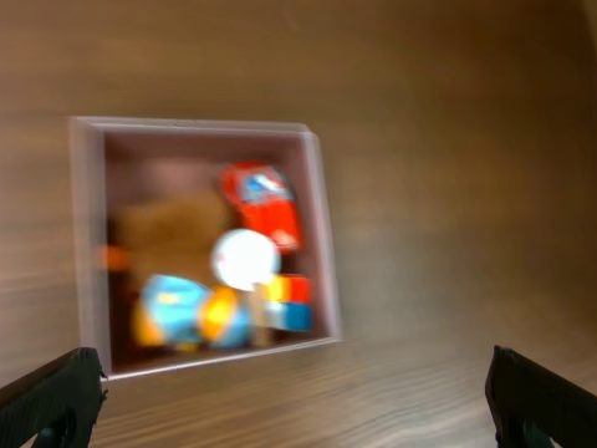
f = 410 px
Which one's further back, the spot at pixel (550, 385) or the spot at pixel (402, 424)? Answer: The spot at pixel (402, 424).
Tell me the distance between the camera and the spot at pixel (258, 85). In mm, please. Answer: 478 mm.
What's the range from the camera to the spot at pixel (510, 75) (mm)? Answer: 650 mm.
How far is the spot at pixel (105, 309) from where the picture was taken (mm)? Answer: 359 mm.
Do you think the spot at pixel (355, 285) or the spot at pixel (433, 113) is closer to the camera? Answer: The spot at pixel (355, 285).
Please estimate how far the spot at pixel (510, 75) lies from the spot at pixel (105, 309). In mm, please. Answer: 672 mm.
